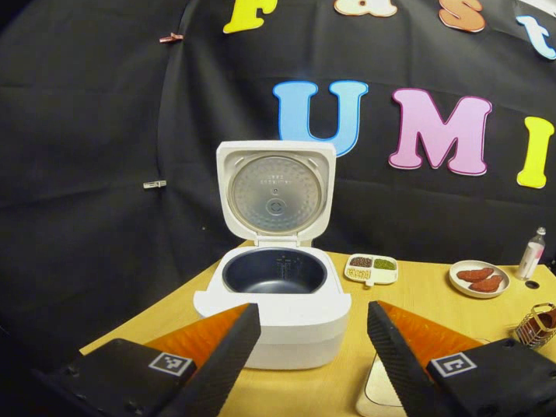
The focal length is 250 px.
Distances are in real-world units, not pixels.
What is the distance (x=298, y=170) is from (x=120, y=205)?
0.713 metres

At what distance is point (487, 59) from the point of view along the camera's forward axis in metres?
0.458

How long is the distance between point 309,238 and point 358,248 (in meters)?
0.387

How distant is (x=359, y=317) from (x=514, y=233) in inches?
28.08

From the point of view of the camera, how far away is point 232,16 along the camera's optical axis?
730 millimetres

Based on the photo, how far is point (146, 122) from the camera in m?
0.829

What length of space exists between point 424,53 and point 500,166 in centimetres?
51.2

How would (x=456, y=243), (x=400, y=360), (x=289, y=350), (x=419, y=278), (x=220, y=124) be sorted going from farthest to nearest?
(x=220, y=124) > (x=456, y=243) > (x=419, y=278) > (x=289, y=350) > (x=400, y=360)

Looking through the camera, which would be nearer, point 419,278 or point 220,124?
point 419,278

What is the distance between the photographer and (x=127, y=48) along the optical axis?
0.615 meters

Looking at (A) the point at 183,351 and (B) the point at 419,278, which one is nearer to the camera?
(A) the point at 183,351

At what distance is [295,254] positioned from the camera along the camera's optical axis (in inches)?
20.89

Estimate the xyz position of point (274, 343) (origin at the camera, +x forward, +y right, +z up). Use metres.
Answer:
(0.286, -0.010, -0.203)

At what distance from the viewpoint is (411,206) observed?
2.439ft

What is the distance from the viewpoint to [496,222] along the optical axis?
63.2 centimetres

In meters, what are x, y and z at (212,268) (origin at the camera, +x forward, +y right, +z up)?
(0.741, -0.207, -0.211)

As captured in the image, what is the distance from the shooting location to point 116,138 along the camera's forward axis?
728 millimetres

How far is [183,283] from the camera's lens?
107.4 centimetres

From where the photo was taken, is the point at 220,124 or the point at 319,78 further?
the point at 220,124

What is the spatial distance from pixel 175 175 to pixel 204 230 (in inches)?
11.64

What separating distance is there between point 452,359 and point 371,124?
30.97 inches

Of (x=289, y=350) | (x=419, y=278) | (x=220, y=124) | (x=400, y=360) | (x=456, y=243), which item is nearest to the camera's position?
(x=400, y=360)

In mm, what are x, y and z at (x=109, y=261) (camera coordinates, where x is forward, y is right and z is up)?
(761, -641, -234)
